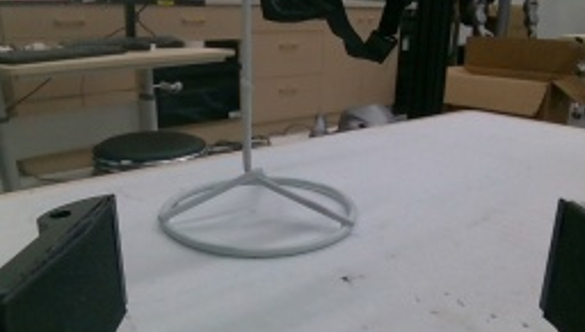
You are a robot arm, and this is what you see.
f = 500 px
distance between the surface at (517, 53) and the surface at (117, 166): 6 feet
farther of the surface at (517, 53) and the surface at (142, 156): the surface at (517, 53)
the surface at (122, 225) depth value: 1 foot
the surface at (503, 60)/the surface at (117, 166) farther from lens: the surface at (503, 60)
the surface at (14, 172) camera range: 5 feet
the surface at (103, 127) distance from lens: 6 feet
